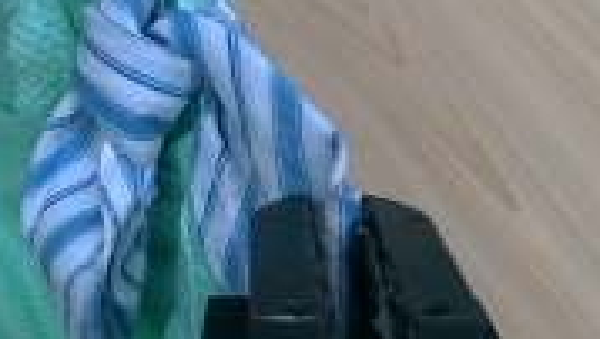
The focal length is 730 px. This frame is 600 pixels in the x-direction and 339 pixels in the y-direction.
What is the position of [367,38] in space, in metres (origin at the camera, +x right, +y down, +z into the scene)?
(0.026, -0.051, 0.290)

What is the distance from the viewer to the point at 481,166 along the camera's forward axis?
279 mm

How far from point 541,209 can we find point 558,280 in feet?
0.090

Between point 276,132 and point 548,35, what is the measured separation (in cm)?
24.8

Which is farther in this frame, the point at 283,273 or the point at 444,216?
the point at 444,216

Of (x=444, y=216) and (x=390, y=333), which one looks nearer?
(x=390, y=333)

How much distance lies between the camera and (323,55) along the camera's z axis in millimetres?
282

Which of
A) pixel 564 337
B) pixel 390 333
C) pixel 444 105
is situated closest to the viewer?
pixel 390 333

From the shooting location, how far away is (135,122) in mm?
99

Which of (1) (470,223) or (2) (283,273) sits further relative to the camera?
(1) (470,223)

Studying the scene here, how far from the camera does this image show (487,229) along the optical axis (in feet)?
0.883

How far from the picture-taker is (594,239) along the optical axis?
27.8 cm

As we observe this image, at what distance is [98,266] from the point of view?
0.099 m

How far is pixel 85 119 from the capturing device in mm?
106

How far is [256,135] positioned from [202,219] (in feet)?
0.060

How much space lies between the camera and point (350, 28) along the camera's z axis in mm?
290

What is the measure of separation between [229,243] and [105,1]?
37mm

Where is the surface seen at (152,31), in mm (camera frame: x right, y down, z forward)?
(-20, -19, 100)

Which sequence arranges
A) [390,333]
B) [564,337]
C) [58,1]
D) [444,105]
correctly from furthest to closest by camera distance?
1. [444,105]
2. [564,337]
3. [58,1]
4. [390,333]

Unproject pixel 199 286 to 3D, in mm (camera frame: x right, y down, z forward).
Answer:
(-16, 18, 111)

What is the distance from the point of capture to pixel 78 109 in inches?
4.15

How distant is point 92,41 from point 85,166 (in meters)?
0.018

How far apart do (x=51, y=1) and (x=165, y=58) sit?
41 millimetres
